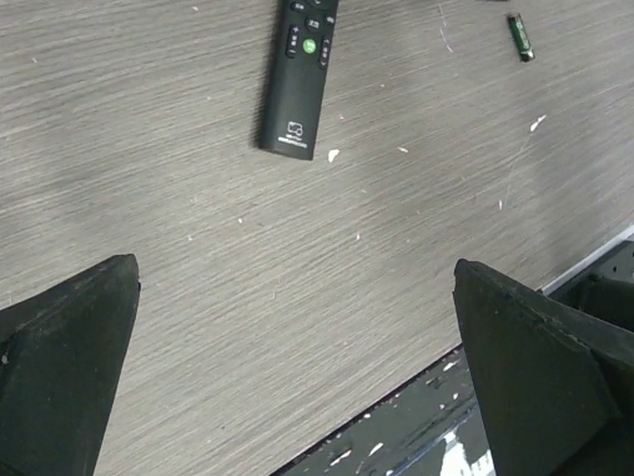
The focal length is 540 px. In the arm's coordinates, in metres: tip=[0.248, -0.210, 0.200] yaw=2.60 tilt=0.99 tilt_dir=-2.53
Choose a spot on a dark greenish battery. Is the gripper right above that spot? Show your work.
Dark greenish battery: pixel (516, 23)
Spot straight below the gripper: (126, 233)
Offset right in the image ≈ 0.327 m
Offset up in the image ≈ 0.172 m
Image right, in the arm's axes = (cos(yaw), sin(yaw)) = (cos(2.60), sin(2.60)) = (-0.857, 0.516)
Image up, in the arm's axes = (-sin(yaw), cos(yaw)) = (-0.516, -0.857)
Move = offset right × image right + offset up × image up = 0.327 × (-0.857, 0.516) + 0.172 × (-0.516, -0.857) = (-0.369, 0.021) m
Goal = tip + move = (0.248, -0.210) + (-0.369, 0.021) = (-0.121, -0.189) m
Distance to move = √((-0.369)² + 0.021²) = 0.370 m
Lined up (within 0.02 m)? 0.370 ≥ 0.02, so no
